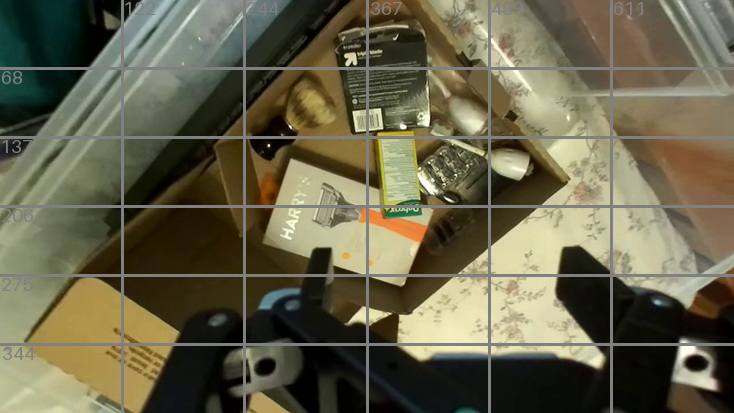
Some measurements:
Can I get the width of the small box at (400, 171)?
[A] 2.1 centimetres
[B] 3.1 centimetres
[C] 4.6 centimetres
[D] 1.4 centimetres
C
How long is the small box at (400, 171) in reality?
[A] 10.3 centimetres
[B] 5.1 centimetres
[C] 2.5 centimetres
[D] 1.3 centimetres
A
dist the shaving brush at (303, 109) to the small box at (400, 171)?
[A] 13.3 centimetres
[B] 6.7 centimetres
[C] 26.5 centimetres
A
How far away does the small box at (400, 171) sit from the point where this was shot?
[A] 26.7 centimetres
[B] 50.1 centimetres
B
